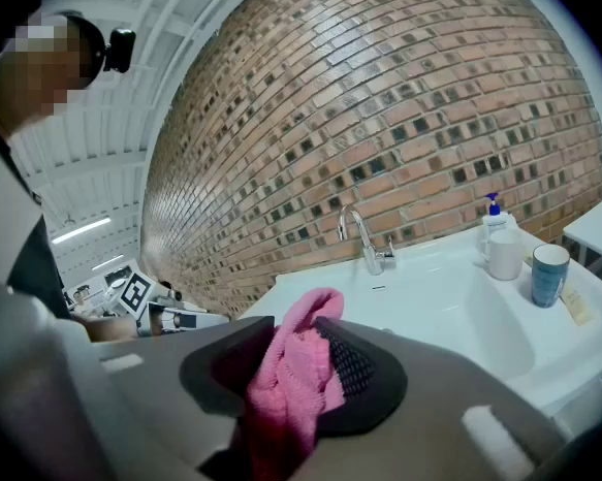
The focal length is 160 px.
**Question:** Pick the farther one: the cloth seen at column 294, row 383 or the faucet seen at column 367, row 242.
**Answer:** The faucet is more distant.

**Question:** How far does the surface at column 187, row 159 lie from the point of view of this shot?
**Answer:** The depth is 34.9 in.

**Question:** What's farther from the viewpoint: the surface at column 422, row 286 or the surface at column 151, row 273?
**Answer:** The surface at column 151, row 273 is more distant.

**Question:** Which of the surface at column 285, row 329 and the surface at column 292, row 200 is at the greater distance from the camera?
**Answer:** The surface at column 292, row 200 is deeper.

**Question:** I'm trying to tell which is farther from the camera, the surface at column 229, row 132 or the surface at column 308, row 103.
**Answer:** The farther one is the surface at column 229, row 132.

**Question:** Taking depth into account, what's the distance between the faucet seen at column 367, row 242 and the surface at column 292, row 200?
**Answer:** I'd say 13.2 in.

